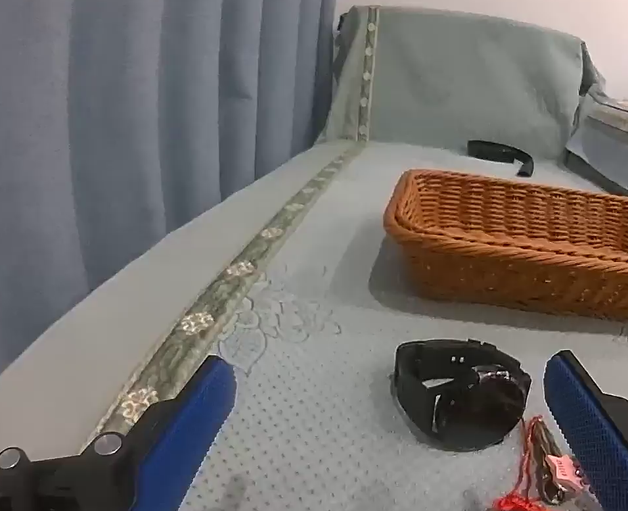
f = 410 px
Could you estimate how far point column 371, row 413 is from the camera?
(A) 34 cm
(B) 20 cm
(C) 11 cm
B
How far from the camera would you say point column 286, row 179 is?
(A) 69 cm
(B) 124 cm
A
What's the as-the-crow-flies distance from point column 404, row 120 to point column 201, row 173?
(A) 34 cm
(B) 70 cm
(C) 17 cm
B
